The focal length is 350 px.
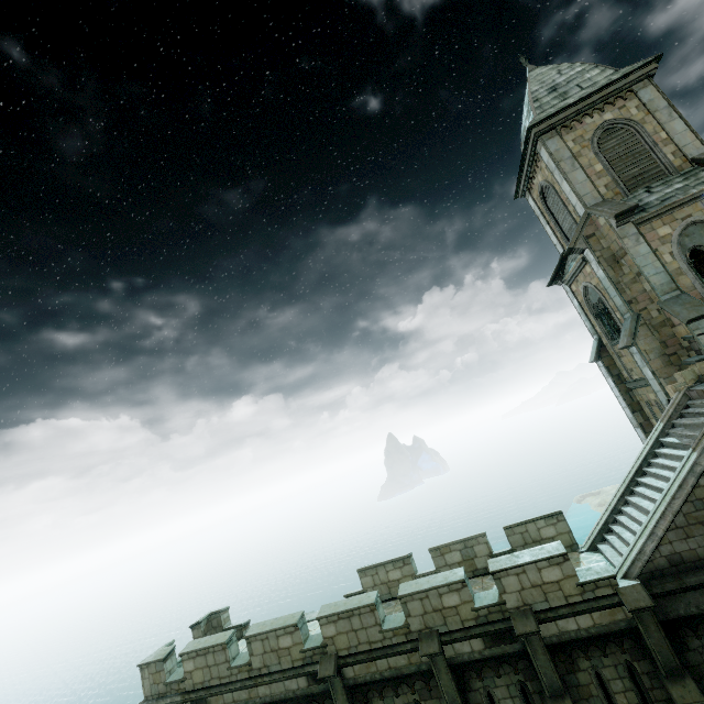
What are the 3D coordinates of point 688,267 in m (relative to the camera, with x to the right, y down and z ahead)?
(12.84, -3.22, 13.45)

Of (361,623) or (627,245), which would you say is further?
(627,245)

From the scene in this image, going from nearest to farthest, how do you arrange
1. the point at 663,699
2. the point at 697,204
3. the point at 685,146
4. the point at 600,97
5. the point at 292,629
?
the point at 663,699 < the point at 292,629 < the point at 697,204 < the point at 685,146 < the point at 600,97

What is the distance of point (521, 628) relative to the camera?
971cm

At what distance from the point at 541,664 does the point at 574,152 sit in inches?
777

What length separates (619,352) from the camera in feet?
55.9

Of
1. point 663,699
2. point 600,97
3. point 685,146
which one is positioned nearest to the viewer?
point 663,699

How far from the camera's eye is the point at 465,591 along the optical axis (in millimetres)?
10656

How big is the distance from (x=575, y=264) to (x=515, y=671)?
16.6 metres

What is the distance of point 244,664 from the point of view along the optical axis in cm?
1238

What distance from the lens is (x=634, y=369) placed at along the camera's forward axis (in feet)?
53.8

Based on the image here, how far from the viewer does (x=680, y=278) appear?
13.5 m

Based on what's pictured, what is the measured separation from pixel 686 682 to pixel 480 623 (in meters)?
4.77

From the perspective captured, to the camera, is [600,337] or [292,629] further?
[600,337]

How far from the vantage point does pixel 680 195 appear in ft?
45.4

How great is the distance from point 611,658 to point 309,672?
8.96m

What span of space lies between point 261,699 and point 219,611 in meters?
5.65

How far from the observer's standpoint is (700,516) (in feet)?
30.8

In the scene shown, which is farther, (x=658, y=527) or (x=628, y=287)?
(x=628, y=287)

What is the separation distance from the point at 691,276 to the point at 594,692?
14172mm

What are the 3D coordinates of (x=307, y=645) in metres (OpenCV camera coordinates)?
(-1.51, 9.97, 11.97)

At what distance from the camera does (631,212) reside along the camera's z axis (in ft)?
45.9

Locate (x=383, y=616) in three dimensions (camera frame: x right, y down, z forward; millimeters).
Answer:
(1033, 8713, 11594)
